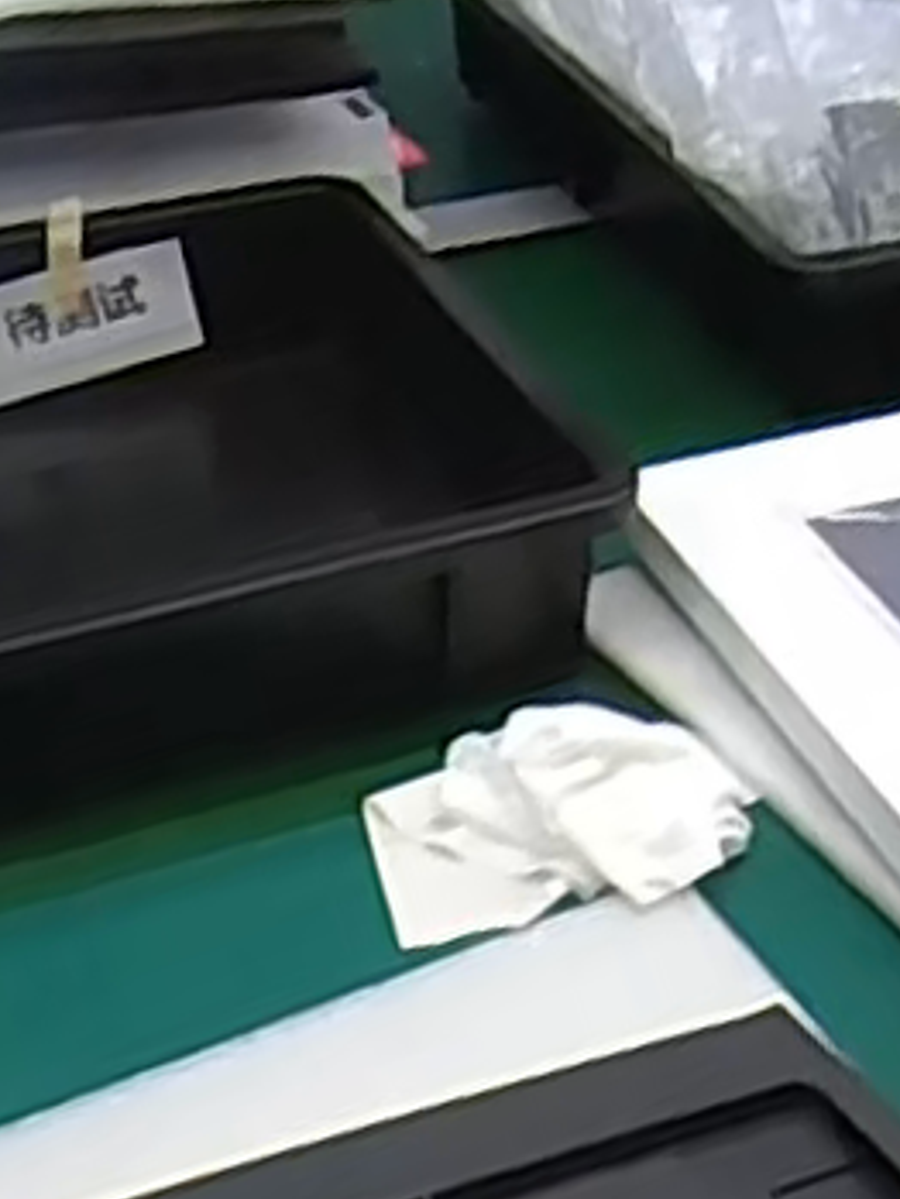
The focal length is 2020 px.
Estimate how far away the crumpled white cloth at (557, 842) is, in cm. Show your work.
Endpoints: (376, 867), (750, 792)
True span ≈ 11.5 cm
Span in pixels = √((750 − 376)² + (867 − 792)²) = 381 px
Distance = focal length × true span / span in pixels = 2020 × 11.5 / 381 = 61.0 cm
